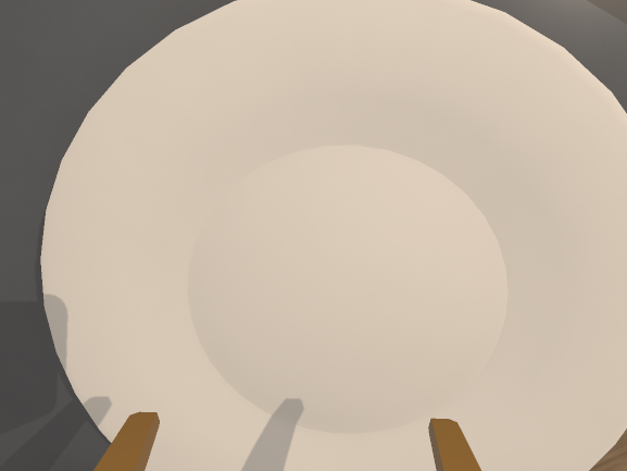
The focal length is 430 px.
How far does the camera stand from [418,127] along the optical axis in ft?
0.49

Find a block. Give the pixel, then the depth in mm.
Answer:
(624, 470), 174 mm

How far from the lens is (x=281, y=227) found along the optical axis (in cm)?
17.0

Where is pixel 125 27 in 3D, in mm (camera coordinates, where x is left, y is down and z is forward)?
(67, -74, 155)

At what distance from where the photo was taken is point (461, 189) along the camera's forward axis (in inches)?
6.26

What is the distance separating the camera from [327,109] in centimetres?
15.0

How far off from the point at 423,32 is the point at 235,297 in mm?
121

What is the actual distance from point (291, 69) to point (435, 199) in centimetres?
6.9

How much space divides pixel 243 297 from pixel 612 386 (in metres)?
0.15

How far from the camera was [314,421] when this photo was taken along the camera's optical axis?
0.20 meters

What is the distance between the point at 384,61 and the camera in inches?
5.38

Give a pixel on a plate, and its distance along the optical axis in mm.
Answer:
(359, 249), 170 mm

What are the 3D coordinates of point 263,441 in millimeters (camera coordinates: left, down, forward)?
(23, 94, 199)

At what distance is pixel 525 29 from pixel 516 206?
59mm

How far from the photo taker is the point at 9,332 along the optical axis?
202mm

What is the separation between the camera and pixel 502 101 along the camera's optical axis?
5.39 inches
